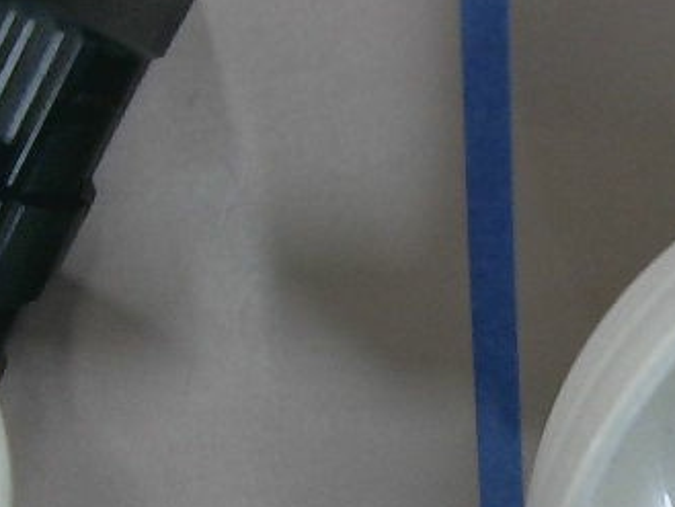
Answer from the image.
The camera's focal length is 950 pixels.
Q1. Which is nearest the camera out of the spot at <105, 144> and the spot at <581, 503>?
A1. The spot at <581, 503>

Q2. How far would I have to move to get from the spot at <335, 35> to the spot at <392, 228> in a straight line?
A2. Approximately 42 mm

Q3. How far is the spot at <581, 503> away from the spot at <620, 349>?
A3. Approximately 30 mm

Q4. Say the depth of the spot at <239, 448>.
A4. Approximately 214 mm

Q5. Which one is more distant from the lens: the spot at <620, 349> or the spot at <335, 35>?
A5. The spot at <335, 35>

